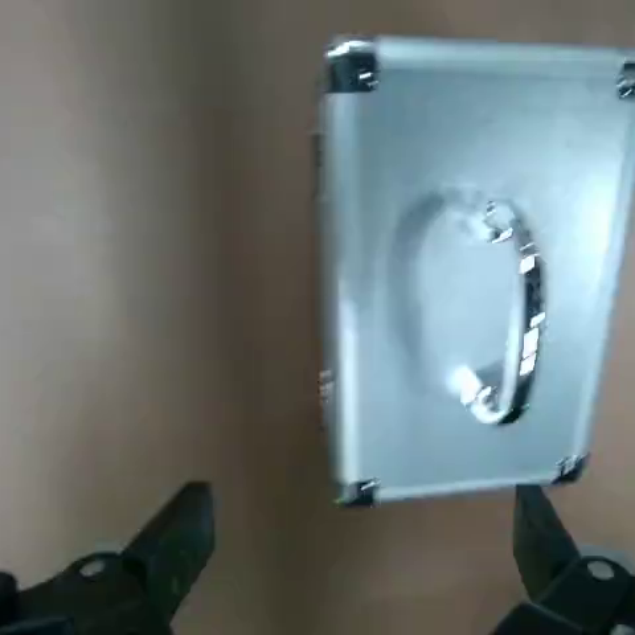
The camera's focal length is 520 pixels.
Left or right: where is the kit relative to the jaws?
right
To have my jaws aim straight at the kit, which way in my camera view: up or down?
up
How much reach is still needed along the approach axis to get level with the kit (meters)? Number only.
0.113
